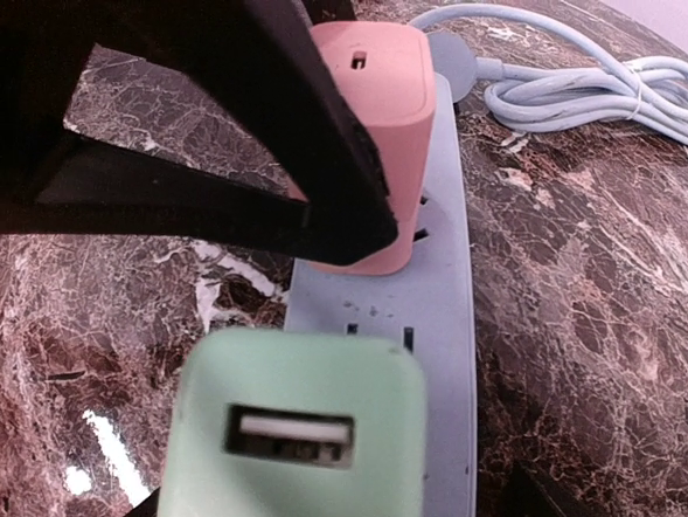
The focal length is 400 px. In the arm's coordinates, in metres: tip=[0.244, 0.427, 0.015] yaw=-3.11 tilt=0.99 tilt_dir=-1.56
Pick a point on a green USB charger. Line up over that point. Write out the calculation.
Green USB charger: at (297, 441)
Going straight down, the gripper lands at: (364, 485)
Gap right in the picture ~ -0.011 m
Gap up in the picture ~ 0.003 m
Picture right, in the arm's axes = (cos(yaw), sin(yaw)) = (cos(-3.11), sin(-3.11)) = (-1.000, -0.032)
Picture up, in the arm's axes = (-sin(yaw), cos(yaw)) = (0.032, -1.000)
Move = gap right * picture right + gap up * picture up = -0.011 * (-1.000, -0.032) + 0.003 * (0.032, -1.000) = (0.011, -0.003) m
Goal = tip + move = (0.244, 0.427) + (0.011, -0.003) = (0.255, 0.424) m
Distance to move = sqrt(0.011**2 + (-0.003)**2) = 0.011 m
Already lined up (within 0.02 m)? 0.011 < 0.02, so yes
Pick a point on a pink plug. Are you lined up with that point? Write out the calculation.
Pink plug: at (380, 64)
Going straight down, the gripper lands at: (364, 485)
Gap right in the picture ~ 0.000 m
Gap up in the picture ~ 0.063 m
Picture right, in the arm's axes = (cos(yaw), sin(yaw)) = (cos(-3.11), sin(-3.11)) = (-1.000, -0.032)
Picture up, in the arm's axes = (-sin(yaw), cos(yaw)) = (0.032, -1.000)
Move = gap right * picture right + gap up * picture up = 0.000 * (-1.000, -0.032) + 0.063 * (0.032, -1.000) = (0.002, -0.063) m
Goal = tip + move = (0.244, 0.427) + (0.002, -0.063) = (0.246, 0.364) m
Distance to move = sqrt(0.002**2 + (-0.063)**2) = 0.063 m
Lined up (within 0.02 m)? 0.063 >= 0.02, so no
